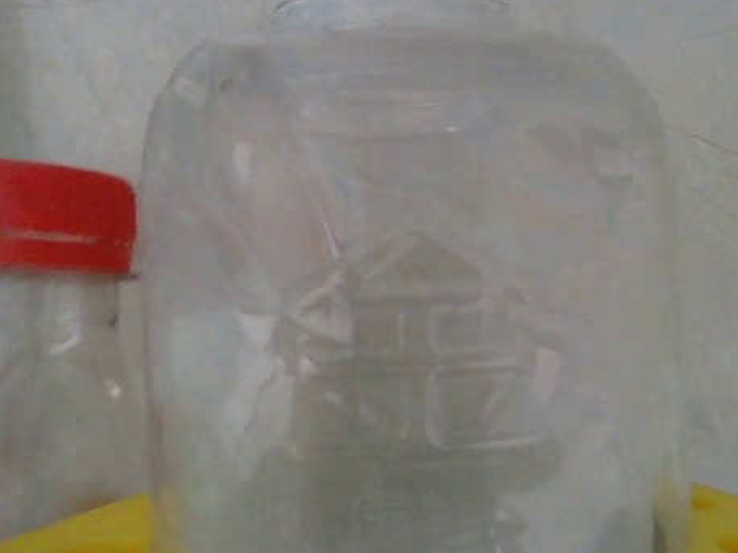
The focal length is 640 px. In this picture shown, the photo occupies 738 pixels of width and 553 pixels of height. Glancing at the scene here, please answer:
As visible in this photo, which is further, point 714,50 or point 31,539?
point 714,50

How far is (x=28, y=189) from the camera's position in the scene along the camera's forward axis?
104 mm

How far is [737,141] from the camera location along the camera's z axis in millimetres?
144

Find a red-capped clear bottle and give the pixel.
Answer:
[29,343]

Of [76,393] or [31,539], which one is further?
[76,393]

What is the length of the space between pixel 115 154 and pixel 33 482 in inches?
2.93

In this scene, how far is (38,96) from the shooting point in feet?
0.48

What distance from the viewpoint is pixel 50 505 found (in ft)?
0.47

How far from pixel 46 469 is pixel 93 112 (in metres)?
0.08

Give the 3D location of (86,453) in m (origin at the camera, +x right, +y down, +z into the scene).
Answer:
(-0.062, 0.039, 0.146)

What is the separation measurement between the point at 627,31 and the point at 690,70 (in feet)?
0.06

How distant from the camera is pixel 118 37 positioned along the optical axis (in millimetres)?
146

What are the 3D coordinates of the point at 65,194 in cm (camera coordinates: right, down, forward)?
(-4.8, -1.3, 10.4)

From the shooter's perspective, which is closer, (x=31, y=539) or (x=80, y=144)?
(x=31, y=539)

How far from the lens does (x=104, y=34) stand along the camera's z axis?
146mm

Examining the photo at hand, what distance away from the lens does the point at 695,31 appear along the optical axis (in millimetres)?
144

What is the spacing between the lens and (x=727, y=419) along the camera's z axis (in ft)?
0.48

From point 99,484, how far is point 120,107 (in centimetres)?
8.4
